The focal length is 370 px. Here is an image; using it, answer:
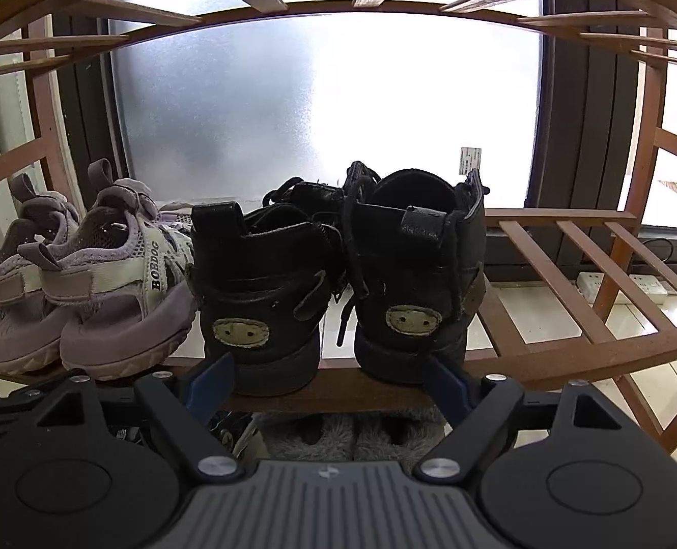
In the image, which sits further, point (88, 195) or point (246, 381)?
point (88, 195)

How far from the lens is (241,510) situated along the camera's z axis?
1.82 inches

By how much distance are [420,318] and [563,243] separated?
631 mm

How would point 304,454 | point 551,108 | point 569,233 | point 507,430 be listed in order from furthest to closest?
point 551,108, point 569,233, point 304,454, point 507,430

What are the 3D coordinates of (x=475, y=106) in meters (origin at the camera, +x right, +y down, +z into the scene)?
(0.226, -0.273, 0.551)

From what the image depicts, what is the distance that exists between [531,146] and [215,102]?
54.5 cm

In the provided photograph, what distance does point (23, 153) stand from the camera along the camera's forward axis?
0.262 metres

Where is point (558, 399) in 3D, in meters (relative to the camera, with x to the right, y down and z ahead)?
(0.055, 0.032, 0.081)

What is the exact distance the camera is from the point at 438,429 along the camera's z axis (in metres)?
0.279

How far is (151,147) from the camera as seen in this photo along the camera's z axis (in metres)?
0.594

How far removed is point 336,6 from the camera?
249 millimetres

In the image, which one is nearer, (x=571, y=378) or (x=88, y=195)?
(x=571, y=378)

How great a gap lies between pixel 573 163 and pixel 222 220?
64.6 cm

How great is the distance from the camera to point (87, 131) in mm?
542

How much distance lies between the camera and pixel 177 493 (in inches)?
1.87

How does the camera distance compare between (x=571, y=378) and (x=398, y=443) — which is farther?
(x=398, y=443)

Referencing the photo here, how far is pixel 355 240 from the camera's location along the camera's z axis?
15.7 cm

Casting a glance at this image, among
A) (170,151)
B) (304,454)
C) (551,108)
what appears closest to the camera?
(304,454)

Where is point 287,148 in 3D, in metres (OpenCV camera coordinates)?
(-0.083, -0.207, 0.598)

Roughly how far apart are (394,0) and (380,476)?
0.320 meters

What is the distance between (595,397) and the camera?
0.245 feet

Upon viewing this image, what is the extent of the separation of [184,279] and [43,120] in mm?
281

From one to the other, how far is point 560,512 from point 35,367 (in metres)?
0.247
